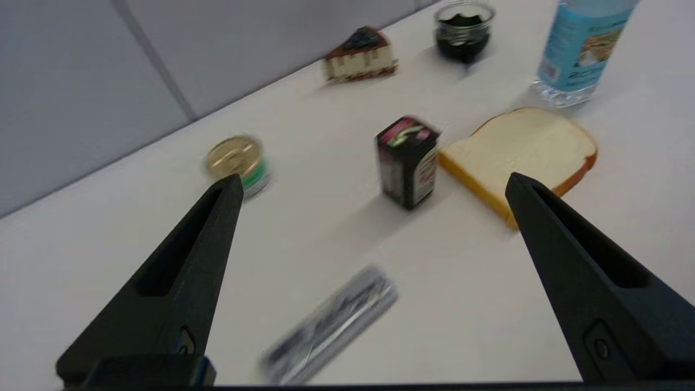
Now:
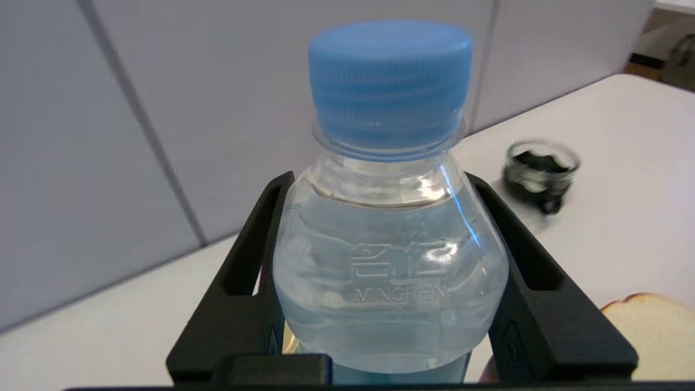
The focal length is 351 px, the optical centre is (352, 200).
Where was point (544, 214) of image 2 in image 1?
[466, 65]
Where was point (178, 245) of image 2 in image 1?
[170, 120]
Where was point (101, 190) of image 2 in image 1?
[98, 70]
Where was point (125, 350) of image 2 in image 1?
[142, 191]
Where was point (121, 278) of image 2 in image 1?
[131, 148]
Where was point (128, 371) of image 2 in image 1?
[146, 201]
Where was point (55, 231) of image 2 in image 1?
[72, 105]
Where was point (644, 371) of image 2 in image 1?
[506, 154]
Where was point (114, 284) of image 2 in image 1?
[127, 154]
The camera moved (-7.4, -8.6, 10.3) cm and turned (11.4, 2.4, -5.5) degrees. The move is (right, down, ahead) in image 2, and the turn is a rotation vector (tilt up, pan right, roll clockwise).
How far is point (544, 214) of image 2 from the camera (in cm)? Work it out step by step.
Same point in image 1: (466, 65)
Lens distortion: small
With the camera's turn undone = (466, 65) rotated by (-11.4, -2.4, 5.5) degrees = (453, 151)
Disparity in x = 453 - 544 = -91 px
Pixels from centre = 453 - 352 = 101 px
Depth = (focal length · move right - pixels from centre · move ahead) / disparity = (351 · (-7.4) - 101 · 10.3) / (-91) = (-2597.4 - 1040.3) / (-91) = -3637.7 / (-91) = 40.0 cm
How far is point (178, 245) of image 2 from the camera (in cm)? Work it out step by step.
Same point in image 1: (170, 120)
Lens distortion: small
With the camera's turn undone = (170, 120) rotated by (-11.4, -2.4, 5.5) degrees = (162, 173)
Disparity in y = 173 - 245 = -72 px
Pixels from centre = 173 - 200 = -27 px
Depth = (focal length · move down - pixels from centre · move ahead) / disparity = (351 · (-8.6) - (-27) · 10.3) / (-72) = (-3018.6 - (-278.1)) / (-72) = -2740.5 / (-72) = 38.1 cm
